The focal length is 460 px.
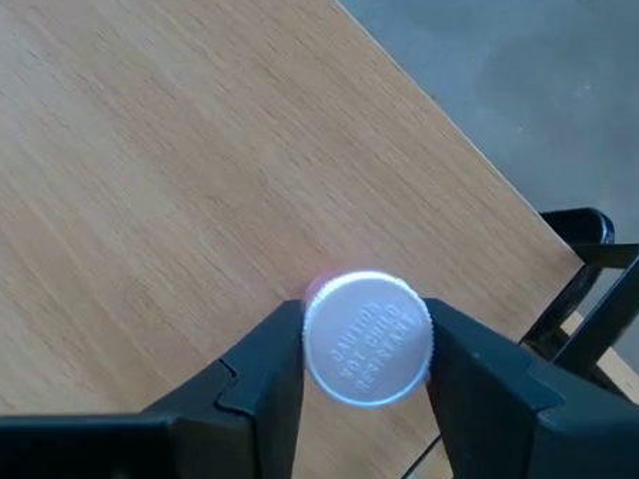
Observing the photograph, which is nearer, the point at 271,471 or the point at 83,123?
the point at 271,471

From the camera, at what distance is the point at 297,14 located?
0.157 meters

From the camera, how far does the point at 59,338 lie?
0.142m

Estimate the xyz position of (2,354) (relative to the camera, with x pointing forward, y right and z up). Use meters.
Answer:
(0.139, -0.096, -0.035)

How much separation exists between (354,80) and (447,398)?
112 mm

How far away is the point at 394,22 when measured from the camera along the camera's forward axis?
1.187 meters

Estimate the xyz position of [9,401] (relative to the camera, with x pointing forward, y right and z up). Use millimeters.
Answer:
(139, -93, -49)

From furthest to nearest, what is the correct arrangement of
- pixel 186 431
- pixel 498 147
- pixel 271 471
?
pixel 498 147 > pixel 271 471 > pixel 186 431

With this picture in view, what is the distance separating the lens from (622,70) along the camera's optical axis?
128.6cm

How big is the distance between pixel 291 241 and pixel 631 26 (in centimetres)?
157.6

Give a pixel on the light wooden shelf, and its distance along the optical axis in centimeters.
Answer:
(74, 168), 14.5 centimeters

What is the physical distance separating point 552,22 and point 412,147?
1.376 m

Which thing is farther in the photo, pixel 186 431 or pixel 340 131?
pixel 340 131

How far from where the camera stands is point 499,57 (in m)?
1.228

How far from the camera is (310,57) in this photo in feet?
0.517

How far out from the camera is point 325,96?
0.158 meters

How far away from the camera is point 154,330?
0.146m

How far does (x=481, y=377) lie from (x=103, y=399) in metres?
0.119

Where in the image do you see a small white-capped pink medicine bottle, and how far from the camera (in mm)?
(368,340), 92 mm
